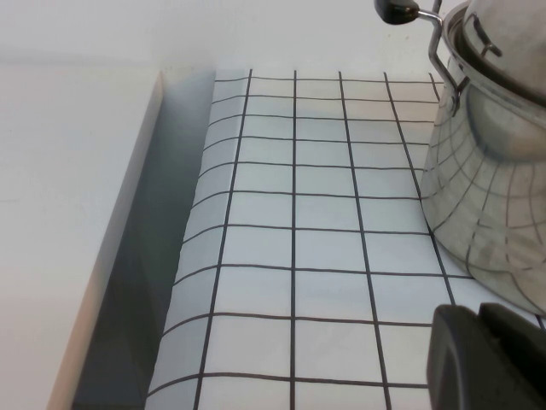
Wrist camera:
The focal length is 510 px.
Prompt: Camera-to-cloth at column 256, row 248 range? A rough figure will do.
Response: 36 cm

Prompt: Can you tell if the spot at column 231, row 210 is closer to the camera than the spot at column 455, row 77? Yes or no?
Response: No

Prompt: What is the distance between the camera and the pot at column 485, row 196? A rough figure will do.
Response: 32 cm

